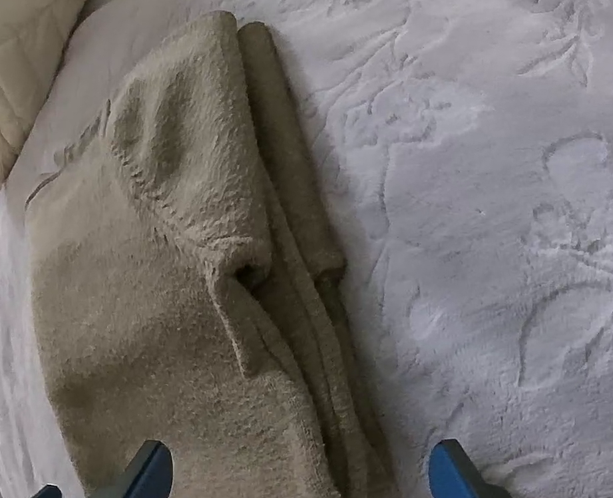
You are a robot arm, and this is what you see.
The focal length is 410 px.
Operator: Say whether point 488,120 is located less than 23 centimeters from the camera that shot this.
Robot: Yes.
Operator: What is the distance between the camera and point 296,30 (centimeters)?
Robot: Looks like 17.1 centimeters.
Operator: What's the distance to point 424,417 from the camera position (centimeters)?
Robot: 11.1 centimeters from the camera.
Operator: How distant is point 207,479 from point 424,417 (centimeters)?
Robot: Looks like 9.3 centimeters.
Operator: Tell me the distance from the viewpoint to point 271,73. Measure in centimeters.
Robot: I'd say 17.1 centimeters.
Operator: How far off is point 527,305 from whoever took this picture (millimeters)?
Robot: Looks like 101 millimeters.
